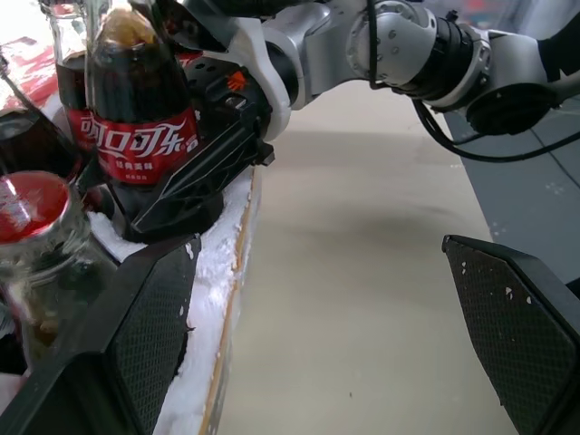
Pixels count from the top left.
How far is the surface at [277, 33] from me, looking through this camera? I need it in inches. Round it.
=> 8 in
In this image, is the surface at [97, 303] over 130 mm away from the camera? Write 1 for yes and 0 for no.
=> 0
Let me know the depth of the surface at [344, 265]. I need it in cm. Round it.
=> 29 cm
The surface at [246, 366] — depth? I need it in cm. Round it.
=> 23 cm
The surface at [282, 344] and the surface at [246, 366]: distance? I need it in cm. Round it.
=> 3 cm
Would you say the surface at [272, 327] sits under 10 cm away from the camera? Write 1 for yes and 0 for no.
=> 0
